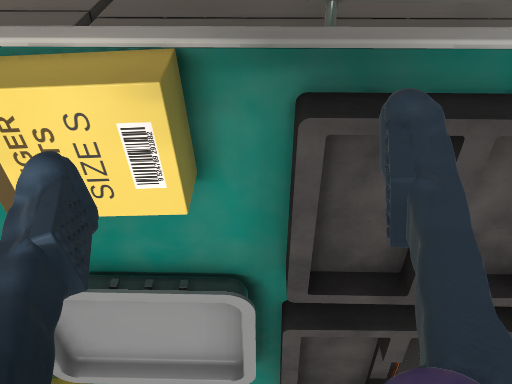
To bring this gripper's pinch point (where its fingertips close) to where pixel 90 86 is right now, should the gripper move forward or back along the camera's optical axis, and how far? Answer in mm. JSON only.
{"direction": "forward", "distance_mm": 103}

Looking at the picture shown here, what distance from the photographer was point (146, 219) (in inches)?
14.64

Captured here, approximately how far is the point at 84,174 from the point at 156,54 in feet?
0.296

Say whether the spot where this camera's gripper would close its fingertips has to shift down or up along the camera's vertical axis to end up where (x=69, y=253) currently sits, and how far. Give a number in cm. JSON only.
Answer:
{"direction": "down", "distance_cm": 2.6}

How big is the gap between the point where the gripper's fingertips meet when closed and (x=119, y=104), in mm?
136

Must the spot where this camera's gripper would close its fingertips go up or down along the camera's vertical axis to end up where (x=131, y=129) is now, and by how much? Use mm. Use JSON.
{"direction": "up", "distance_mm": 27}

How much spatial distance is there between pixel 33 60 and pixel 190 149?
0.115 m

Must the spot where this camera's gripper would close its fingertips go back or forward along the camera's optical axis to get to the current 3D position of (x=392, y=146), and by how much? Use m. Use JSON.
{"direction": "back", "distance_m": 0.030}

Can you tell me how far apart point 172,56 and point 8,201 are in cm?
15.3

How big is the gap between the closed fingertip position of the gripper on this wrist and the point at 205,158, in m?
0.196

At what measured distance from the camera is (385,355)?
43.9 cm

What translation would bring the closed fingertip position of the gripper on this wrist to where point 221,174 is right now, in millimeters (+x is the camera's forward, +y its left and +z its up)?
(203, 19, 4)

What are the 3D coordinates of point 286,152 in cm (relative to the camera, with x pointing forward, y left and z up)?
(32.3, -2.3, 3.0)

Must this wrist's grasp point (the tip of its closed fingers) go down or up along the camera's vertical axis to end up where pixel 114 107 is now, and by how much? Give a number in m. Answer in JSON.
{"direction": "up", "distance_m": 0.039}

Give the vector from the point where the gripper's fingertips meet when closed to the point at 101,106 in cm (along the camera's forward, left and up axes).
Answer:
(11.0, 8.1, 3.9)

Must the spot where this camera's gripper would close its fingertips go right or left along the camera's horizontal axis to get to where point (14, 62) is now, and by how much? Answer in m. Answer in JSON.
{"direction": "left", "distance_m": 0.144}

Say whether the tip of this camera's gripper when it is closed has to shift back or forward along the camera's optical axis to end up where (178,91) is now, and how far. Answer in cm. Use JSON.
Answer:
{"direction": "forward", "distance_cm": 14.4}

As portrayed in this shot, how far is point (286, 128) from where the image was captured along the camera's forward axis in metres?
0.310

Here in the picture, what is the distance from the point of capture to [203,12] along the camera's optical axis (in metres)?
0.424

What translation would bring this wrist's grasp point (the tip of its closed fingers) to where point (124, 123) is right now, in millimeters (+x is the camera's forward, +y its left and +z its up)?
(117, 69, 31)
